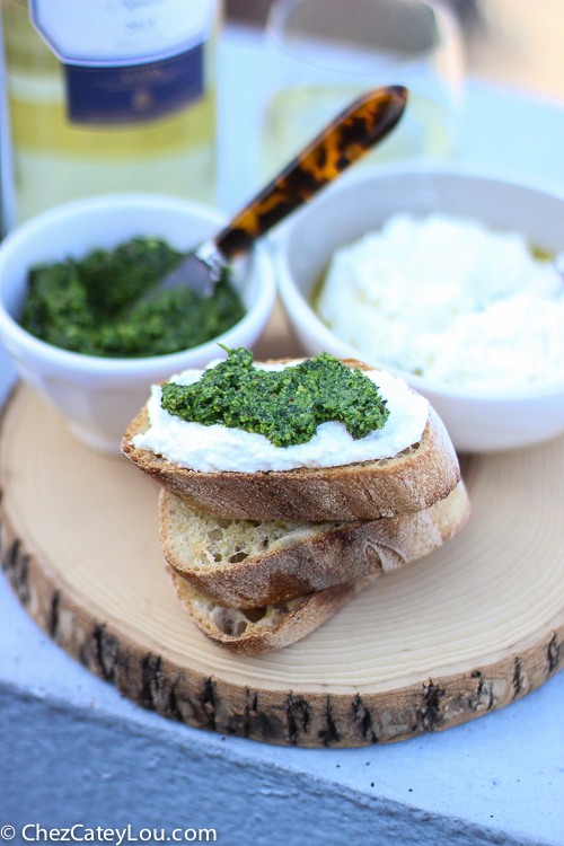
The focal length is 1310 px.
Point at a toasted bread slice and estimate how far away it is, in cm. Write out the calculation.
Location: (315, 487)
Edge pixels: (139, 467), (457, 481)
Size in the image = sqrt((457 - 139)^2 + (481 - 467)^2) = 318 px
Real size ≈ 10.0 cm
Distance = focal length * real size / size in the image = 1310 * 10.0 / 318 = 41.2 cm
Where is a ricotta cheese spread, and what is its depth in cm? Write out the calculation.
Location: (281, 458)
Edge pixels: (134, 442), (423, 426)
Size in the image = sqrt((423 - 134)^2 + (442 - 426)^2) = 289 px
Real size ≈ 8.9 cm
Distance = focal length * real size / size in the image = 1310 * 8.9 / 289 = 40.3 cm
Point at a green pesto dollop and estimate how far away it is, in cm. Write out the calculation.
Location: (279, 397)
Edge pixels: (164, 395), (385, 402)
Size in the image = sqrt((385 - 164)^2 + (402 - 395)^2) = 221 px
Real size ≈ 6.9 cm
Distance = focal length * real size / size in the image = 1310 * 6.9 / 221 = 40.9 cm
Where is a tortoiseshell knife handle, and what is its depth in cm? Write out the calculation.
Location: (316, 165)
Edge pixels: (221, 250), (404, 88)
Size in the image = sqrt((404 - 221)^2 + (250 - 88)^2) = 244 px
Real size ≈ 9.1 cm
Distance = focal length * real size / size in the image = 1310 * 9.1 / 244 = 48.9 cm
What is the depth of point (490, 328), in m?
0.47
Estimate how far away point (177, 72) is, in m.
0.53
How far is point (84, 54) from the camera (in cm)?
50.6
